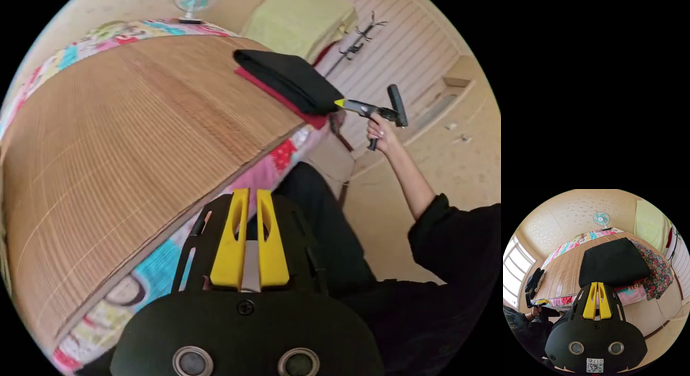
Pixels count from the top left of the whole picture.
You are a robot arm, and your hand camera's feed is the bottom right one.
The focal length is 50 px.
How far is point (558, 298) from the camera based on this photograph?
346mm

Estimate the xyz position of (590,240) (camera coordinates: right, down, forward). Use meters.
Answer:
(-0.085, -0.637, 0.648)

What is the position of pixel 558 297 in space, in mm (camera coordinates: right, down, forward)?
(-289, 102, 349)

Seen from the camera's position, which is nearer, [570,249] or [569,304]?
[569,304]

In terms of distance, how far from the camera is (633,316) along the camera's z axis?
22.15 inches

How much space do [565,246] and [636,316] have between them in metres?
1.906

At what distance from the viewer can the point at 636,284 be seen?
213 millimetres

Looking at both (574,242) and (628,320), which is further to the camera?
(574,242)

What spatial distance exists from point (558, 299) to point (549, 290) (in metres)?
0.220

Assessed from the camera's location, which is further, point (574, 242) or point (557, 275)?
point (574, 242)

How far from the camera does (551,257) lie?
103.0 centimetres

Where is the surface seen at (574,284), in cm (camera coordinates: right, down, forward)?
(-15.1, 0.1, 35.3)

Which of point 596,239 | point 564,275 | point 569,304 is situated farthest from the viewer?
point 596,239

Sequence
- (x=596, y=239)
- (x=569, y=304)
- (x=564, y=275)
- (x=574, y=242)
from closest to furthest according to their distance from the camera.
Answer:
(x=569, y=304)
(x=564, y=275)
(x=596, y=239)
(x=574, y=242)

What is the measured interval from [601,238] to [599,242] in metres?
0.115

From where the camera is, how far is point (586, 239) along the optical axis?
75.3cm

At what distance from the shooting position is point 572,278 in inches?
15.26

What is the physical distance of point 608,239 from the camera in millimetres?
504

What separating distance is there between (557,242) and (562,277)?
157.5cm

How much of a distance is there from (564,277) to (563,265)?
238mm

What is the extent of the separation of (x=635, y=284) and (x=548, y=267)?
1215 millimetres

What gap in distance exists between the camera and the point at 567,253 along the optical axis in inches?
27.21

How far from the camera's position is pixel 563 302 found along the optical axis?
1.071 ft
